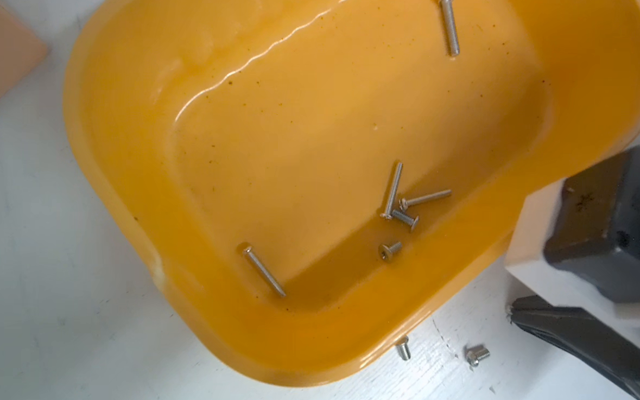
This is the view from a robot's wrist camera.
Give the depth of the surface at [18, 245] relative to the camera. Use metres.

About 0.204 metres.

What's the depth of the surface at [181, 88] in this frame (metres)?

About 0.207 metres.

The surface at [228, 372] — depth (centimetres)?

About 19.9 centimetres.

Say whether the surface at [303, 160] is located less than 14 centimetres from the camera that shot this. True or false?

False.

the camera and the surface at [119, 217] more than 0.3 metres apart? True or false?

False.

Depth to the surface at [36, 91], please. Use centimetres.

About 21.3 centimetres.

